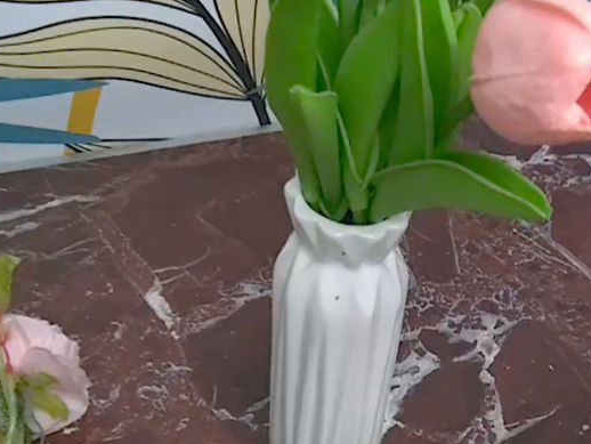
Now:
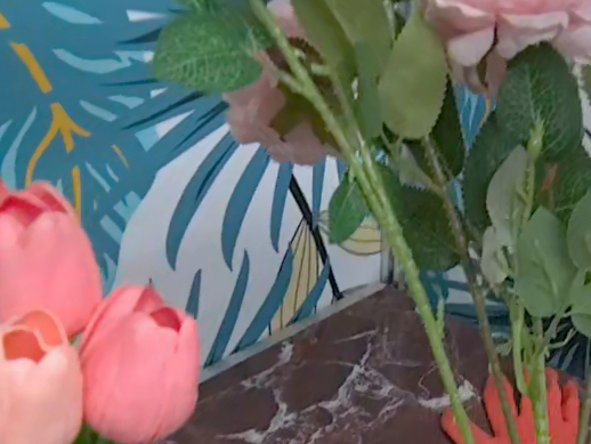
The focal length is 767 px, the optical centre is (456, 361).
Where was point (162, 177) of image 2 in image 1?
out of view
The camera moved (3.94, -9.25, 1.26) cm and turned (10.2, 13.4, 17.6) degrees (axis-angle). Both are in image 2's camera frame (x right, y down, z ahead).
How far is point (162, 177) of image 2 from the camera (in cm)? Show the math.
In image 1: out of view, so can't triangulate
Depth by eye ≈ 69.4 cm
